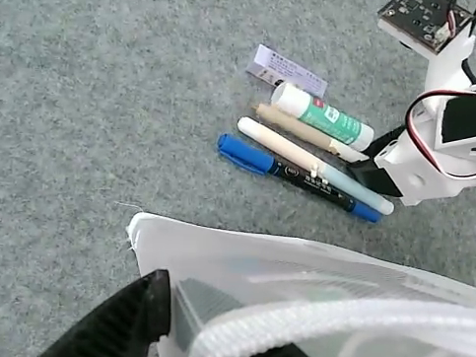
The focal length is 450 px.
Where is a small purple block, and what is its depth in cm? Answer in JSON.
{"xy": [286, 70], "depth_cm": 31.0}
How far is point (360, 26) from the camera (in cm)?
33.5
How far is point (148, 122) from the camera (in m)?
0.28
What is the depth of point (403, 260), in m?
0.33
